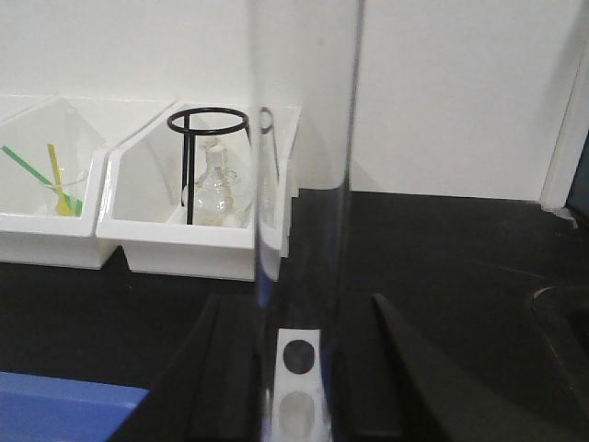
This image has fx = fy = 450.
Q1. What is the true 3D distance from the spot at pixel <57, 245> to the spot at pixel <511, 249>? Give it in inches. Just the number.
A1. 19.2

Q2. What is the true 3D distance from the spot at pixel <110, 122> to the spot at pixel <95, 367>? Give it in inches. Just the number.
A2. 14.5

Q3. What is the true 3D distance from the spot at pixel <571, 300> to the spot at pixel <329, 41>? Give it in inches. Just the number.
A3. 17.3

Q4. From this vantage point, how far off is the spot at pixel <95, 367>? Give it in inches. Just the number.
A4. 13.9

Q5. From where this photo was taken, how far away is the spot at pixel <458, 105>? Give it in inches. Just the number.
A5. 22.2

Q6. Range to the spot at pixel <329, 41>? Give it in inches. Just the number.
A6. 4.4

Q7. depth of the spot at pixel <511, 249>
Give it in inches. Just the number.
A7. 20.7

